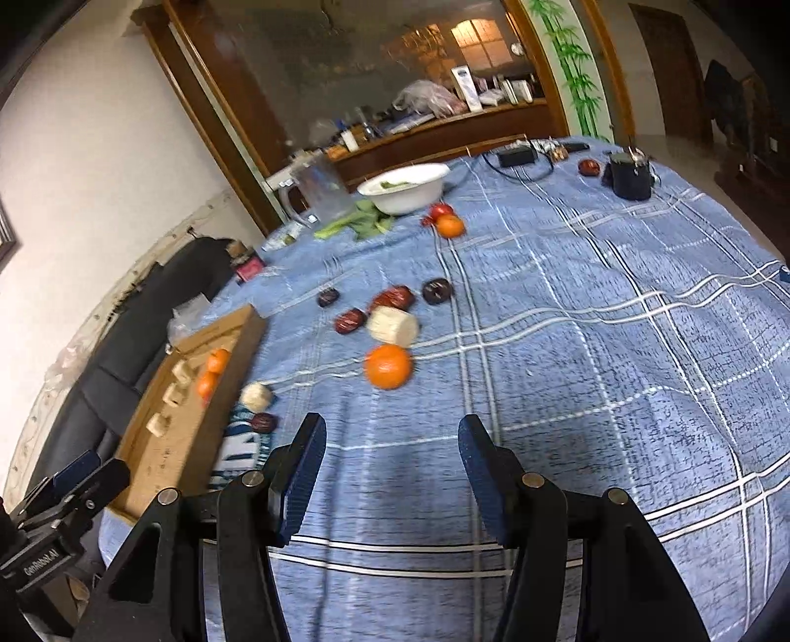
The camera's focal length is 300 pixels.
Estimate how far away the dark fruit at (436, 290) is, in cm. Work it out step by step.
Real size ≈ 2.8 cm
Endpoints: (423, 296), (452, 285)
Apparent size = √((452 - 423)² + (296 - 285)²) = 31 px
Distance = focal length · real size / apparent size = 300 · 2.8 / 31 = 27.1 cm
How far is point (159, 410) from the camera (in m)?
0.35
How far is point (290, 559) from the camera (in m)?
0.15
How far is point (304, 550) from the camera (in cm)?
15.3
